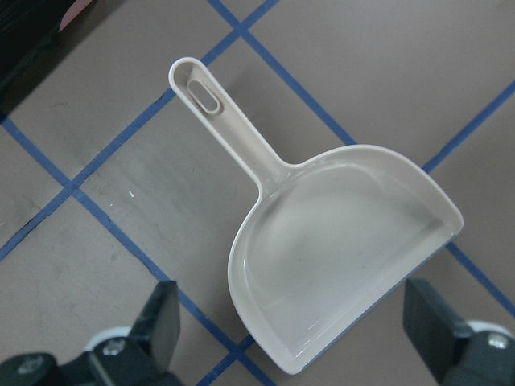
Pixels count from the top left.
- Quick question, how long is the dustpan handle at pixel 253,161 (centimeters)? A rough figure will do. Return JSON.
- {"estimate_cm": 14}
- Planning a pinch grasp on the dustpan handle at pixel 253,161: how wide is it (centimeters)? A rough figure will do. Return JSON.
- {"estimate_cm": 3}
- Camera-to-dustpan handle at pixel 253,161 range (centimeters)? A rough figure will do. Return JSON.
- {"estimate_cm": 35}
